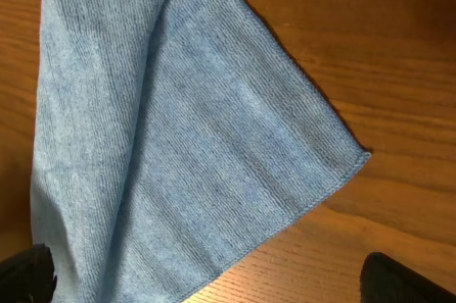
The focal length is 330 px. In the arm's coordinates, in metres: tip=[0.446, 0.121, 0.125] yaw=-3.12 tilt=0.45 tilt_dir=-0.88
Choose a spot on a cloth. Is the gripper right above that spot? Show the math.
Cloth: at (195, 146)
Spot straight below the gripper: (263, 191)
Offset right in the picture: about -0.047 m
Offset up in the picture: about 0.029 m
Picture right, in the arm's axes = (cos(yaw), sin(yaw)) = (cos(-3.12), sin(-3.12)) = (-1.000, -0.022)
Picture up, in the arm's axes = (-sin(yaw), cos(yaw)) = (0.022, -1.000)
Move = offset right * picture right + offset up * picture up = -0.047 * (-1.000, -0.022) + 0.029 * (0.022, -1.000) = (0.048, -0.028) m
New position = tip + move = (0.446, 0.121) + (0.048, -0.028) = (0.494, 0.093) m
Length of the move = sqrt(0.048^2 + (-0.028)^2) = 0.056 m
Lined up (within 0.02 m)? 0.056 >= 0.02, so no
